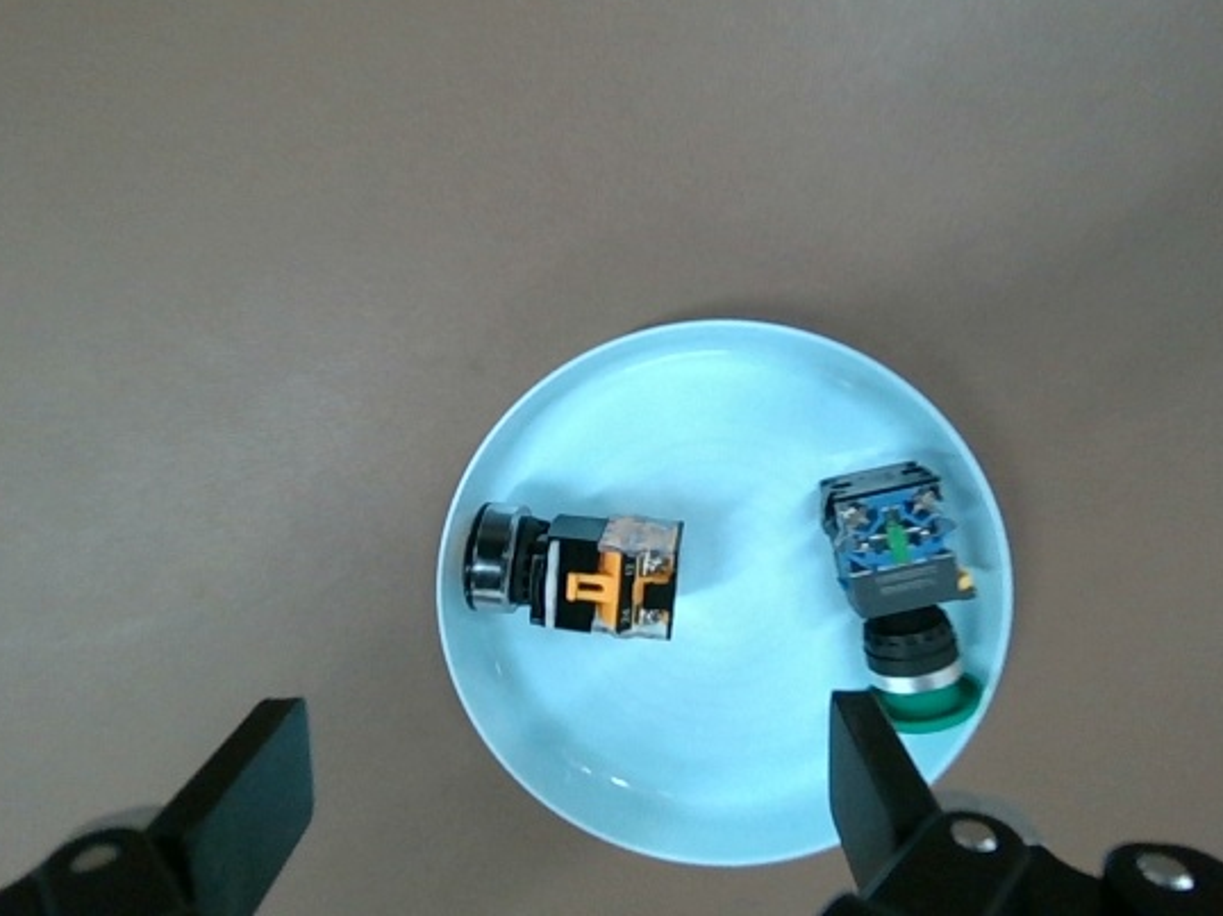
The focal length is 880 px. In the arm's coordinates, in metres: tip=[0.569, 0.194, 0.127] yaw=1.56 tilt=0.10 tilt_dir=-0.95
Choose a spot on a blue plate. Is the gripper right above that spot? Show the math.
Blue plate: pixel (580, 737)
Spot straight below the gripper: (626, 528)
Gap right in the image ~ -0.020 m
Gap up in the image ~ -0.085 m
Image right, in the arm's axes = (cos(yaw), sin(yaw)) = (cos(1.56), sin(1.56)) = (0.011, 1.000)
Image up, in the arm's axes = (-sin(yaw), cos(yaw)) = (-1.000, 0.011)
Move = gap right * image right + gap up * image up = -0.020 * (0.011, 1.000) + (-0.085) * (-1.000, 0.011) = (0.085, -0.021) m
Target = tip + move = (0.569, 0.194) + (0.085, -0.021) = (0.654, 0.173) m
Distance to move = sqrt(0.085**2 + (-0.021)**2) = 0.088 m
Lined up (within 0.02 m)? 0.088 >= 0.02, so no
